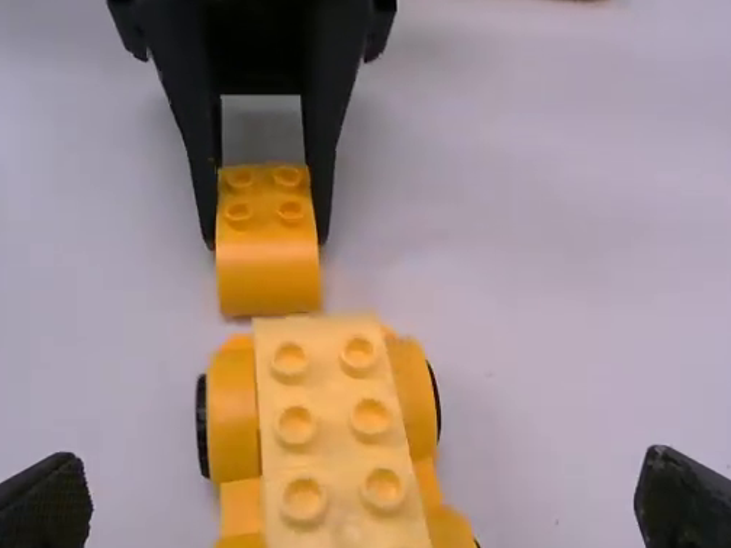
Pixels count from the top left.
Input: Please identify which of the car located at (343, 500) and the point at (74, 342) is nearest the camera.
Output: car located at (343, 500)
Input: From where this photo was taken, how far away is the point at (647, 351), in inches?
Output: 7.8
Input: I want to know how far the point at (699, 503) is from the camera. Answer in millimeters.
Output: 78
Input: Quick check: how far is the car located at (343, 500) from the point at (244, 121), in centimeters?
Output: 19.3
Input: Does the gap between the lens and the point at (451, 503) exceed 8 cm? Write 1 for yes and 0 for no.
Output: 1
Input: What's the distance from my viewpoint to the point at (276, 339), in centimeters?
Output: 13.4
